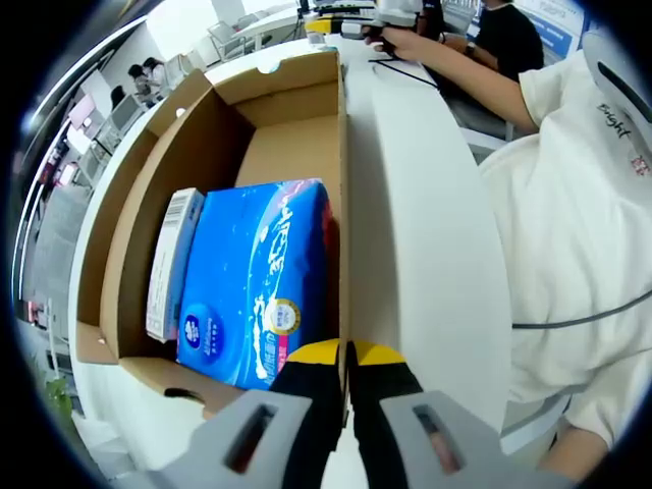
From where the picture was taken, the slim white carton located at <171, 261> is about 118 millimetres away.
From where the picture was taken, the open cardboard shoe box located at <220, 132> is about 198 millimetres away.
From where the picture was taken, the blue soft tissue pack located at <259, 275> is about 114 millimetres away.
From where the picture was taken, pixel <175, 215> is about 130 millimetres away.
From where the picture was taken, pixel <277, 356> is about 99 millimetres away.
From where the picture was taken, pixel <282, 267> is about 115 millimetres away.
